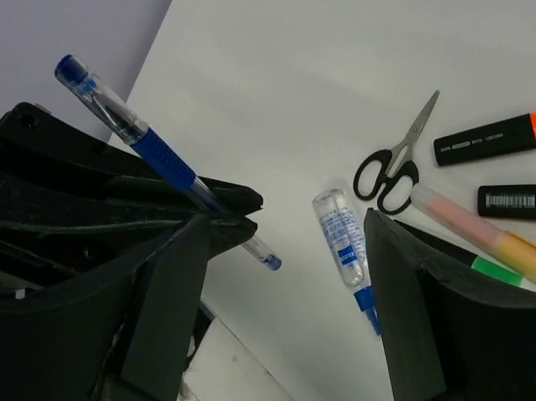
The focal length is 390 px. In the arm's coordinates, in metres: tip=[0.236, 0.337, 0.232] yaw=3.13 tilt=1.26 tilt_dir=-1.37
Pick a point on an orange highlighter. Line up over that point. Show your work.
Orange highlighter: pixel (533, 262)
Going straight down, the gripper lands at: (436, 258)
Gap right in the image ≈ 0.068 m
Gap up in the image ≈ -0.008 m
Image right, in the arm's axes = (cos(yaw), sin(yaw)) = (cos(3.13), sin(3.13)) = (-1.000, 0.012)
Image up, in the arm's axes = (-sin(yaw), cos(yaw)) = (-0.012, -1.000)
Move = gap right * image right + gap up * image up = 0.068 * (-1.000, 0.012) + (-0.008) * (-0.012, -1.000) = (-0.068, 0.009) m
Target = tip + move = (0.236, 0.337) + (-0.068, 0.009) = (0.168, 0.346) m
Length of the move = sqrt((-0.068)^2 + 0.009^2) = 0.069 m
Already lined up (within 0.02 m)? 0.069 >= 0.02, so no
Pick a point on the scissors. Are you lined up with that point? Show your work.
Scissors: pixel (386, 157)
Going straight down, the gripper lands at: (436, 258)
Gap right in the image ≈ -0.032 m
Gap up in the image ≈ 0.092 m
Image right, in the arm's axes = (cos(yaw), sin(yaw)) = (cos(3.13), sin(3.13)) = (-1.000, 0.012)
Image up, in the arm's axes = (-sin(yaw), cos(yaw)) = (-0.012, -1.000)
Move = gap right * image right + gap up * image up = -0.032 * (-1.000, 0.012) + 0.092 * (-0.012, -1.000) = (0.031, -0.092) m
Target = tip + move = (0.236, 0.337) + (0.031, -0.092) = (0.267, 0.245) m
Length of the move = sqrt(0.031^2 + (-0.092)^2) = 0.097 m
Lined up (within 0.02 m)? 0.097 >= 0.02, so no
